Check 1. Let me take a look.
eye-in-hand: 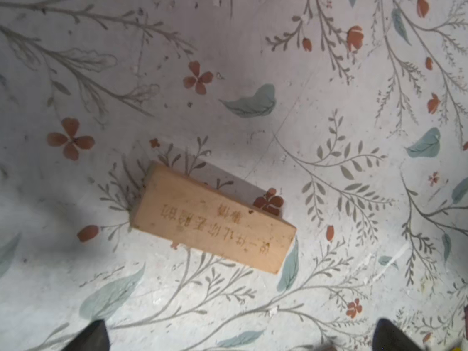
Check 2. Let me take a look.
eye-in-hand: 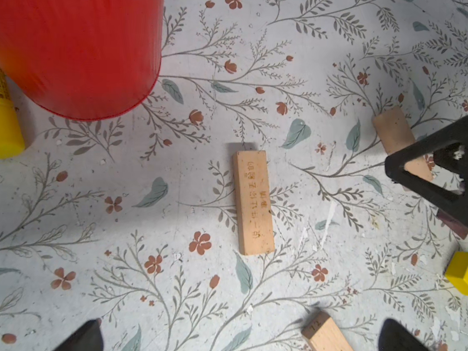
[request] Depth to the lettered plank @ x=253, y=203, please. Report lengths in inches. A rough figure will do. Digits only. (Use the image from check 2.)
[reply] 9
